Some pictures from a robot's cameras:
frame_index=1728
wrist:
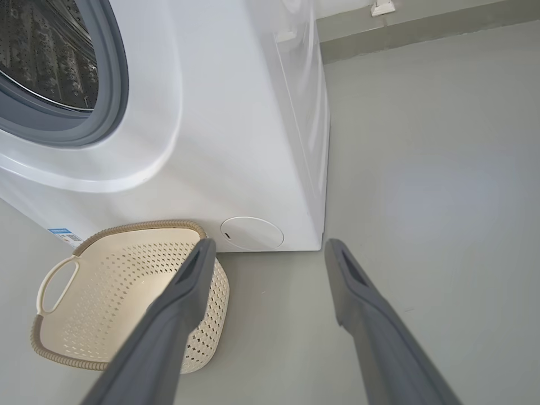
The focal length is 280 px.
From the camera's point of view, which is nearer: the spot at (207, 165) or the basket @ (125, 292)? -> the spot at (207, 165)
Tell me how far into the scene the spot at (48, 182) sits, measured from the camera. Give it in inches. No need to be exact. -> 17 inches
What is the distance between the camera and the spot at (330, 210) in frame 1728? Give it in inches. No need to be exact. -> 21 inches
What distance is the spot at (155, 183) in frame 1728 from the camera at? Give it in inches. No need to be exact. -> 15 inches
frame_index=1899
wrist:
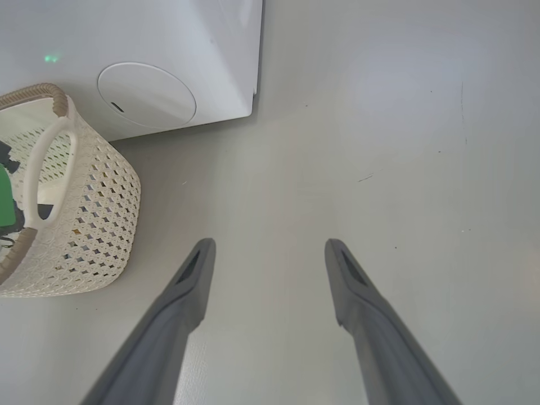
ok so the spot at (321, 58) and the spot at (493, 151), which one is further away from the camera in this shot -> the spot at (321, 58)
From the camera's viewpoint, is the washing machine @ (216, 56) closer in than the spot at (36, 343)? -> yes
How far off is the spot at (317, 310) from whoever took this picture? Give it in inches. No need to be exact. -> 10 inches
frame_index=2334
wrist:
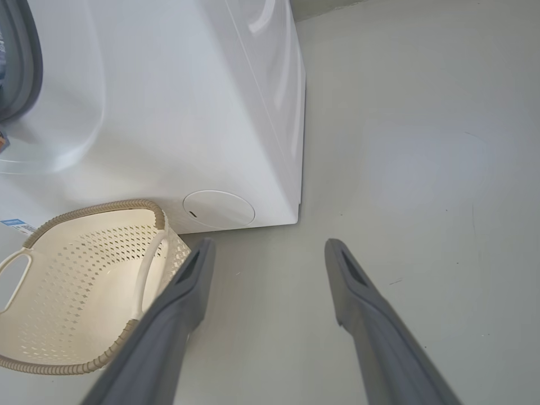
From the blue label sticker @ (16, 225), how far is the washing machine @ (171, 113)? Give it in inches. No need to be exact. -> 19 inches
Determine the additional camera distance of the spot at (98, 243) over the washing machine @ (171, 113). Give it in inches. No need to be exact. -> 9 inches
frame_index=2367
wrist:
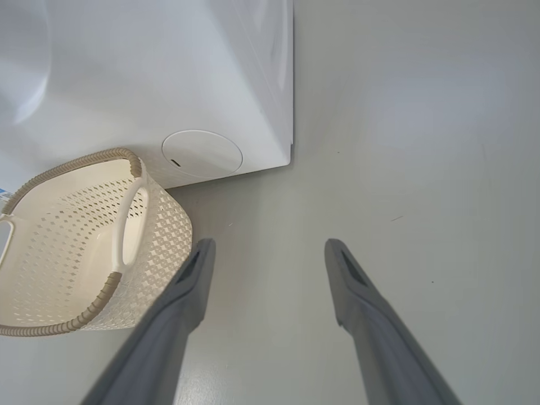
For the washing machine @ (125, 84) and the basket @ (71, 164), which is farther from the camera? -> the basket
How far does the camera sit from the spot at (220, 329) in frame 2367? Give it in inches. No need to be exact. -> 13 inches
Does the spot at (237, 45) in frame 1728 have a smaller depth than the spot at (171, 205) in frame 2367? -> yes
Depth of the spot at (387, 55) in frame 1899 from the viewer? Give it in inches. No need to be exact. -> 13 inches
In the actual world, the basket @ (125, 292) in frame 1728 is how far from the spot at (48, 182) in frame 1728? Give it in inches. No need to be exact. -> 10 inches
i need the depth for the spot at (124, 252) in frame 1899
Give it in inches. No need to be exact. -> 13 inches
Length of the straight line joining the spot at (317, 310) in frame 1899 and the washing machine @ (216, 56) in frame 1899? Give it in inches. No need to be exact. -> 10 inches
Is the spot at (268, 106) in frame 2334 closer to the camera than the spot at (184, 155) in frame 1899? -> yes
